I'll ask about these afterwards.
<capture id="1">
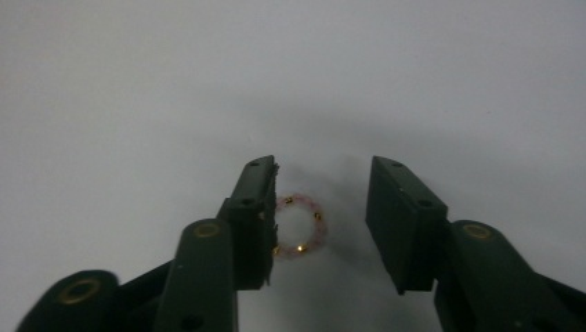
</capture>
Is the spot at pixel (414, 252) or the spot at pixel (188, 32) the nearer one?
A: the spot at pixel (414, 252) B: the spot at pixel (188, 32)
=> A
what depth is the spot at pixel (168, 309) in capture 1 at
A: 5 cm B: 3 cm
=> A
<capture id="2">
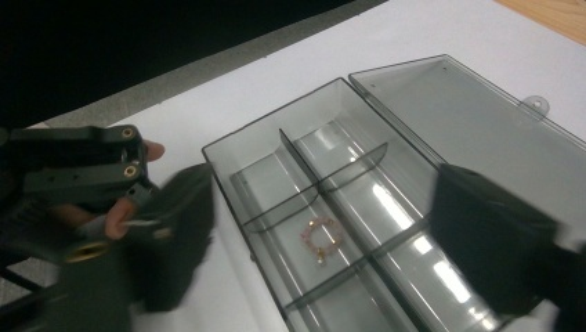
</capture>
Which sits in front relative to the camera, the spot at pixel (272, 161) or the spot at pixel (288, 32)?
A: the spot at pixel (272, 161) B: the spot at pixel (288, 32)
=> A
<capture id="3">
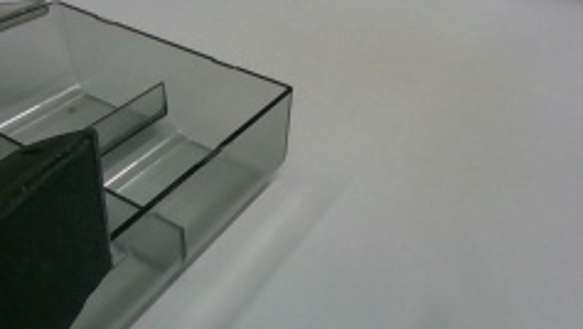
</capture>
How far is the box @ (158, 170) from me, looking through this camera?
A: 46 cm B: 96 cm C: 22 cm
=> C
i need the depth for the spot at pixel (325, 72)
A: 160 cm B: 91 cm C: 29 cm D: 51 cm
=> C
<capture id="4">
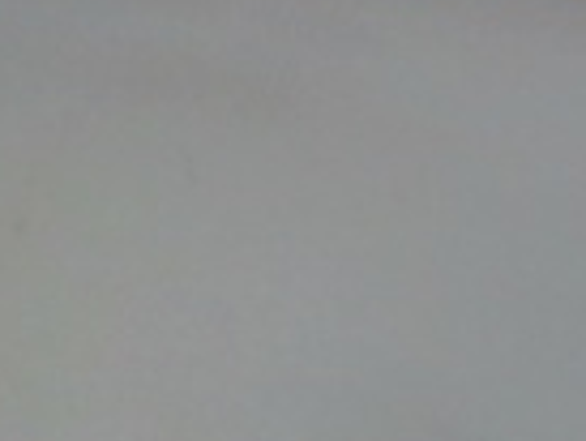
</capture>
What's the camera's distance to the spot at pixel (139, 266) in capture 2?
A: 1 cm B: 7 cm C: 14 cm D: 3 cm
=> B
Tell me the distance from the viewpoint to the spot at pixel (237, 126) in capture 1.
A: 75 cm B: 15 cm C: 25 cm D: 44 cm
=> B
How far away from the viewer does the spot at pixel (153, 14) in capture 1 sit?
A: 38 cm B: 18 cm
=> B
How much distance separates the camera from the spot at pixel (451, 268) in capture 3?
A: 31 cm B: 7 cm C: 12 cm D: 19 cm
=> D
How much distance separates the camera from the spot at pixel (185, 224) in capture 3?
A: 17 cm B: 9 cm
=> A
